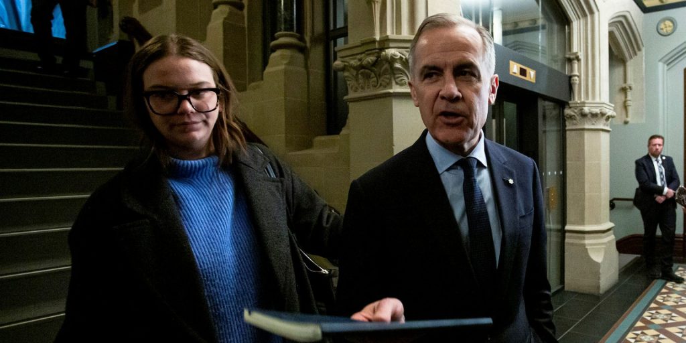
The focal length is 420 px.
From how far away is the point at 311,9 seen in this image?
4293mm

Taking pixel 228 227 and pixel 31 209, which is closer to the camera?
pixel 228 227

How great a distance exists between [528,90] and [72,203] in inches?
152

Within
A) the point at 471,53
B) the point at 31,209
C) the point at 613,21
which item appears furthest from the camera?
the point at 613,21

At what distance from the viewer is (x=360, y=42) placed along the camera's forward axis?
276cm

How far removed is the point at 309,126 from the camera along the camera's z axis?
426 centimetres

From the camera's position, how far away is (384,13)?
2688 millimetres

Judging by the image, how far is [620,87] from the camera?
26.2ft

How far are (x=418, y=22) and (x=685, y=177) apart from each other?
714 centimetres

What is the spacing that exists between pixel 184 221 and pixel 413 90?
2.23ft

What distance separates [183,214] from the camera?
1062 mm

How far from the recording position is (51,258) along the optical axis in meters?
2.54

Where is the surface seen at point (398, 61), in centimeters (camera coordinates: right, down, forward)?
(35, -68, 262)

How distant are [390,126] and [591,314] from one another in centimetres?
329

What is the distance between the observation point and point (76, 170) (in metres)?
3.21

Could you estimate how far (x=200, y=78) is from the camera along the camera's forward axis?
1062mm

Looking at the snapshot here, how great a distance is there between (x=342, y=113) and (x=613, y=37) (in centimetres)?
551

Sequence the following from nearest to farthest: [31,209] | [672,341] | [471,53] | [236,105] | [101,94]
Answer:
[471,53] → [236,105] → [31,209] → [672,341] → [101,94]

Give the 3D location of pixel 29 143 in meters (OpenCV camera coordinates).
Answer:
(-2.62, -0.23, 3.52)

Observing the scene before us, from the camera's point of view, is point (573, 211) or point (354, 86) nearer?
point (354, 86)

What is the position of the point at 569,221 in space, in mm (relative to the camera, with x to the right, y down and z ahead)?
(2873, 634, 5352)

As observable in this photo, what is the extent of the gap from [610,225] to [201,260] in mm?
5865

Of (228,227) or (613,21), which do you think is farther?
(613,21)
